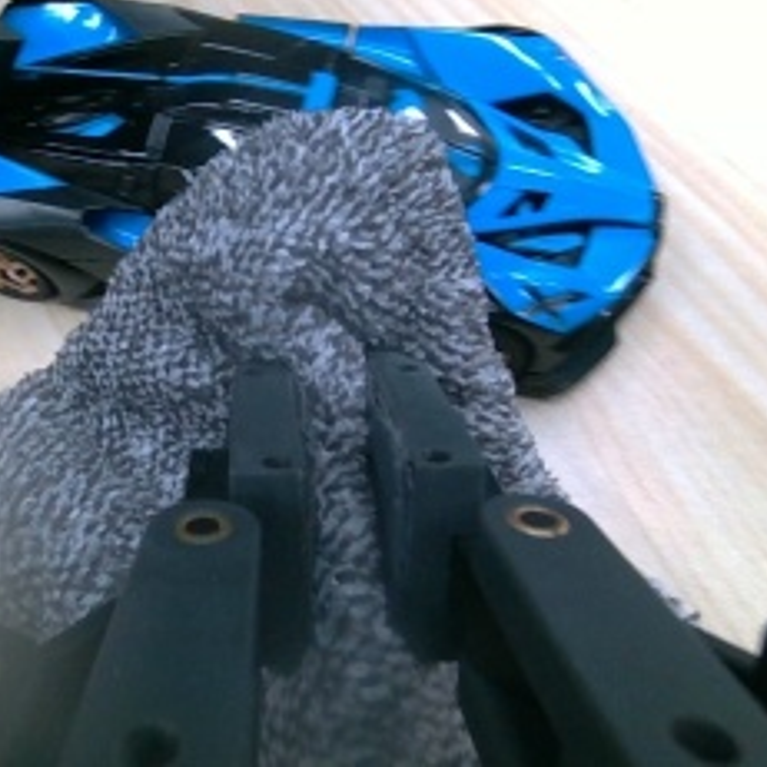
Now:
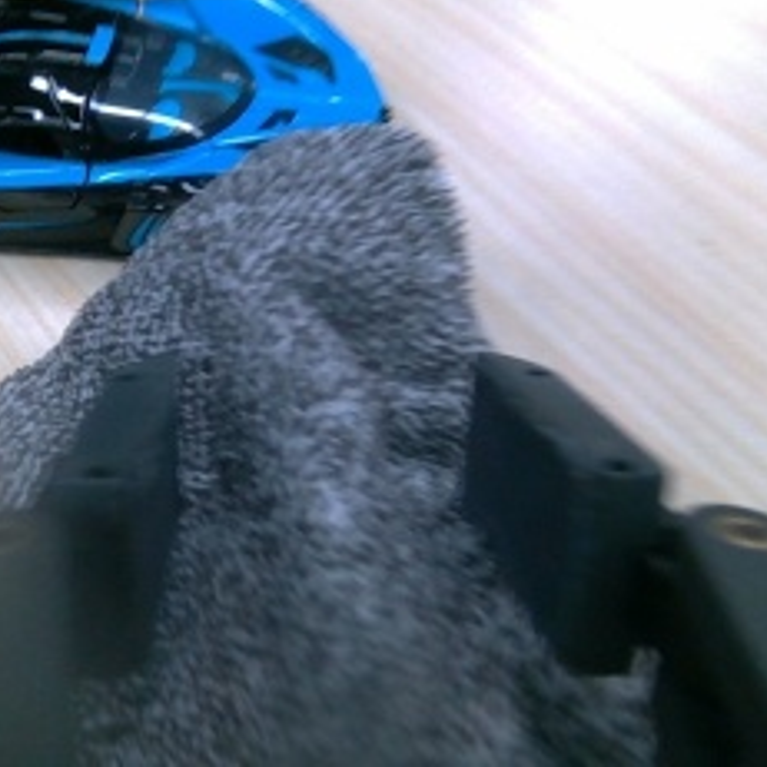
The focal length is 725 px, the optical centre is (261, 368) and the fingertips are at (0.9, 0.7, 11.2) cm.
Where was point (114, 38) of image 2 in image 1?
[335, 88]
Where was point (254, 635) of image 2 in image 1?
out of view
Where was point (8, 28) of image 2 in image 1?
[206, 66]
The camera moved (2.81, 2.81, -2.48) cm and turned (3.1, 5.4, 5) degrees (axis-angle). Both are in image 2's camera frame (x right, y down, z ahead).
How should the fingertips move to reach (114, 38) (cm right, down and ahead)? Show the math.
Same point in image 1: (335, 88)
Lens distortion: small
Without the rotation = (335, 88) rotated by (-3.1, -5.4, -5) degrees = (243, 131)
Parallax in x = 243 - 114 = 129 px
Pixels from centre = 243 - 261 = -18 px
Depth = (focal length * move right - pixels from centre * move ahead) / parallax = (725 * 2.81 - (-18) * (-2.48)) / 129 = (2037.25 - 44.64) / 129 = 1992.61 / 129 = 15.4 cm
Right of the camera = (x - centre x) * depth / focal length = (114 - 261) * 15.4 / 725 = -3.1 cm
Down from the camera = (y - centre y) * depth / focal length = (38 - 368) * 15.4 / 725 = -7.0 cm
From the fingertips = (right, down, depth) - fingertips = (-3.1, -7.0, 15.4) - (0.9, 0.7, 11.2) = (-4.0, -7.7, 4.2) cm
Would the fingertips close on that exact spot? no
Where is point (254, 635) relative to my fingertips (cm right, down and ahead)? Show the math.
Same point in image 1: out of view, so can't triangulate
Depth: about 8.3 cm
Right of the camera = (x - centre x) * depth / focal length = (254 - 261) * 8.3 / 725 = -0.1 cm
Down from the camera = (y - centre y) * depth / focal length = (635 - 368) * 8.3 / 725 = 3.1 cm
From the fingertips = (right, down, depth) - fingertips = (-0.1, 3.1, 8.3) - (0.9, 0.7, 11.2) = (-1.0, 2.4, -2.9) cm
Would the fingertips close on that exact spot? maybe
